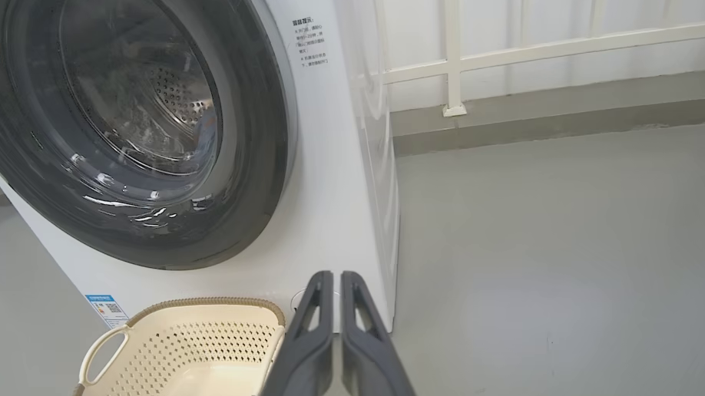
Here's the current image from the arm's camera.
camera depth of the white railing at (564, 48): 114.9 centimeters
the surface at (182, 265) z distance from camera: 52.4 centimeters
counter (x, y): not visible
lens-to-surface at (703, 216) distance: 74.6 centimeters
